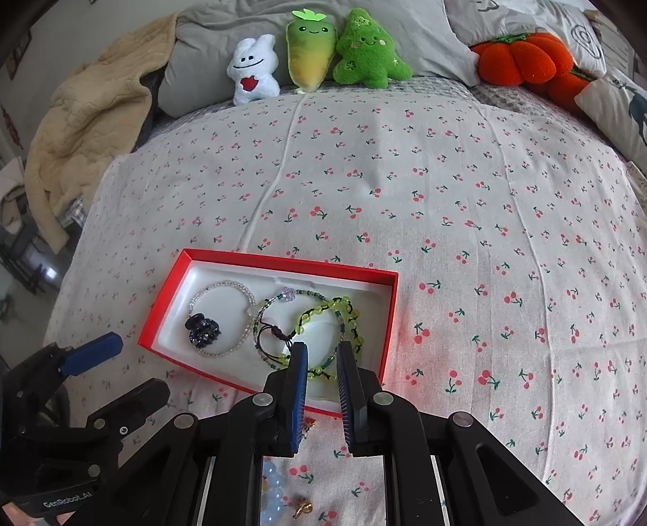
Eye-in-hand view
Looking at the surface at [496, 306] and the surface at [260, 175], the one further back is the surface at [260, 175].
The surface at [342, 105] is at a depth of 34cm.
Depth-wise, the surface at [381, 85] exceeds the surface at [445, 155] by 16cm.
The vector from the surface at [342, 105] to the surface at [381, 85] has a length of 19cm.
